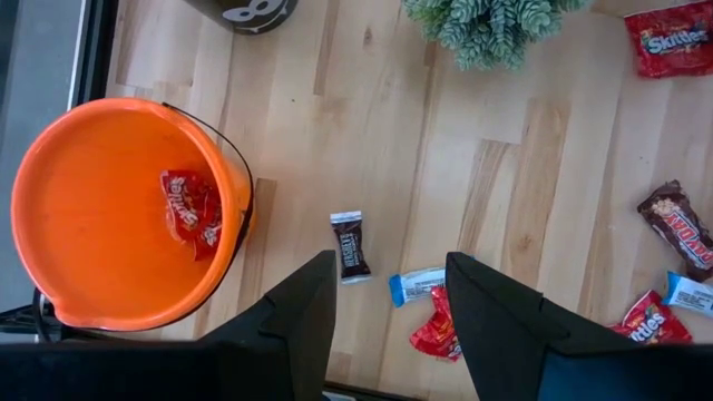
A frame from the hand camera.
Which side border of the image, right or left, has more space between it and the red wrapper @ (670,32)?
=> left
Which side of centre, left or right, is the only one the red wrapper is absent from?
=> left
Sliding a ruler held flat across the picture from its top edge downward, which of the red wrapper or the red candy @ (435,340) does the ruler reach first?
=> the red wrapper
